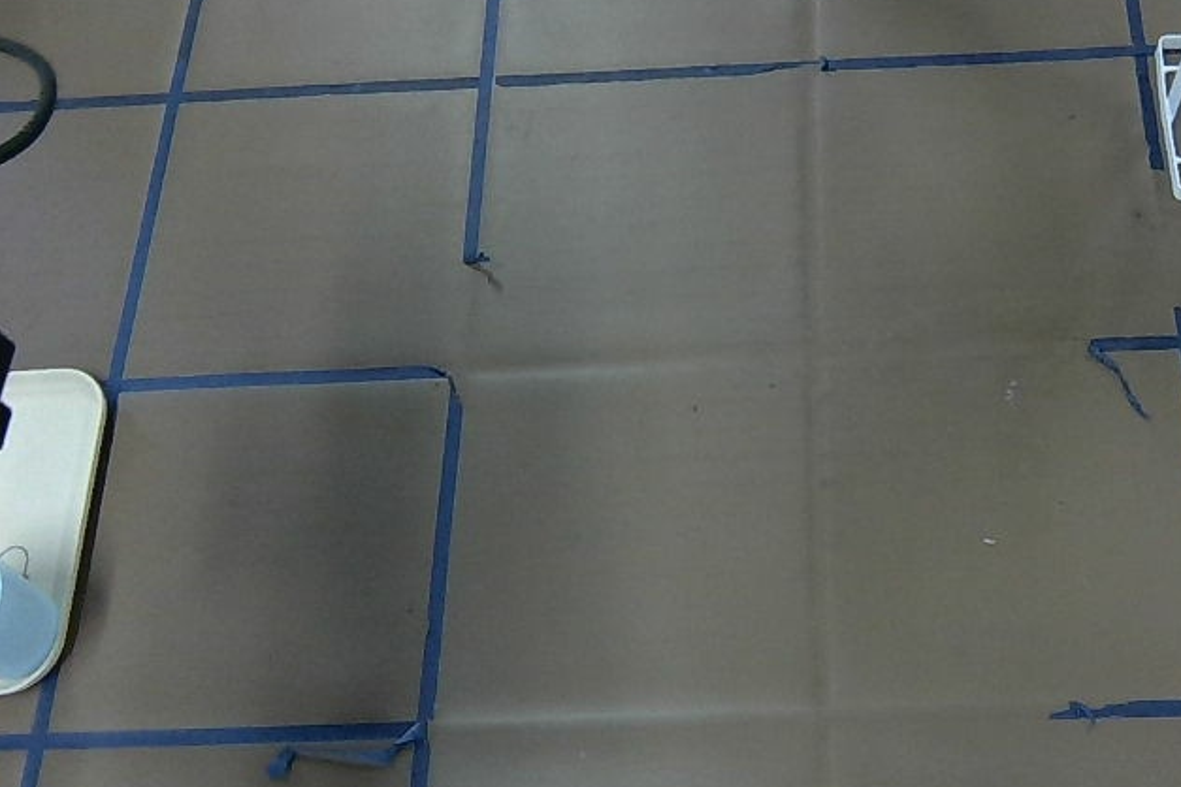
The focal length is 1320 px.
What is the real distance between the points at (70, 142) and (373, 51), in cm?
23.6
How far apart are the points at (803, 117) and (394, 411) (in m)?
0.356
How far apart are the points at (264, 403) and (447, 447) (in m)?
0.136
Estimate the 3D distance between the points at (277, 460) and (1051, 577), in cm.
51.1
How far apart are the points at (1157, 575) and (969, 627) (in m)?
0.121
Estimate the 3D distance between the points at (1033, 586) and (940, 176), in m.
0.303
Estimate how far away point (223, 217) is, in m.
0.955
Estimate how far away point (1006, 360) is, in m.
0.875
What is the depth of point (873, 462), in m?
0.851
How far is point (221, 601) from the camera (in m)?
0.836
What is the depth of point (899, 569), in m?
0.824
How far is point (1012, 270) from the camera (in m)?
0.905
